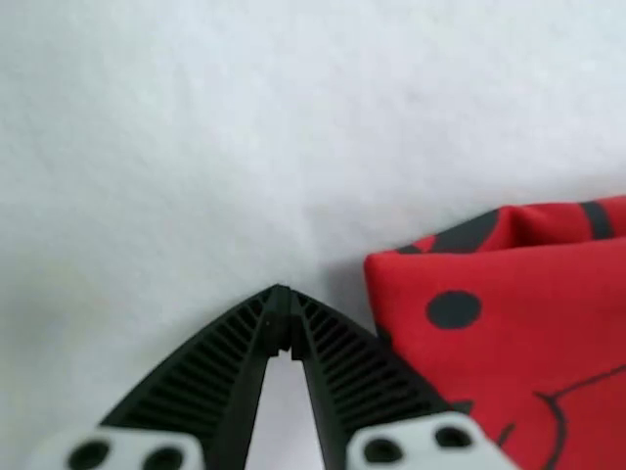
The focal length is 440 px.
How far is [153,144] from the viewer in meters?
0.117

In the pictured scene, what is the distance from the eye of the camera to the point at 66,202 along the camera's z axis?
12.1 cm

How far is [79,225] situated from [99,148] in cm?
2.3

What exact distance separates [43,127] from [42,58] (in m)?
0.017

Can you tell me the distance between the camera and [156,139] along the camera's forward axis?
4.59 inches

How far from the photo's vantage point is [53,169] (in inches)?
4.67

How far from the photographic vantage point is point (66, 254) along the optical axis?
126mm

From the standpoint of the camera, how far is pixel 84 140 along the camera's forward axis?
11.6 cm

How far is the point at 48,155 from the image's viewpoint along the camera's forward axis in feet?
0.380

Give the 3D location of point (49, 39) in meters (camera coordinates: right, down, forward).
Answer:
(-0.060, -0.045, 0.106)

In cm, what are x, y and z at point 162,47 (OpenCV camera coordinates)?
(-3.4, -4.4, 10.8)

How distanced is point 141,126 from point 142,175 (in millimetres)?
13

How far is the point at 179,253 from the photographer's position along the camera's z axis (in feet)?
0.415

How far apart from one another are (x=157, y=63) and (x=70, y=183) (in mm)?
40

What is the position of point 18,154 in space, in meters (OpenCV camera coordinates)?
(-0.074, -0.019, 0.115)

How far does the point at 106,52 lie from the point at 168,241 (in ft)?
0.165

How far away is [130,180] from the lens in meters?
0.120

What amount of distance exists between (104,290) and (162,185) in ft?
0.121
